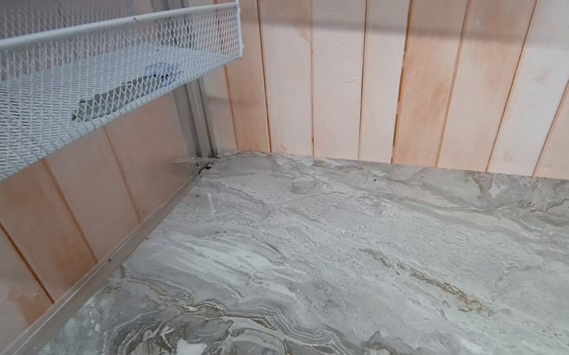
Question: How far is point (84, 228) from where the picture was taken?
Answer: 14.7 in from the camera.

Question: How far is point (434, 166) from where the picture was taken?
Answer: 16.5 in from the camera.

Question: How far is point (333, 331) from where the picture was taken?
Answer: 8.9 in from the camera.

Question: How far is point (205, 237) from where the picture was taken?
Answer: 13.2 in from the camera.

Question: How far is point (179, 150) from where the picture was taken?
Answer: 20.1 in from the camera.

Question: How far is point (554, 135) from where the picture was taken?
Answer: 15.1 in from the camera.

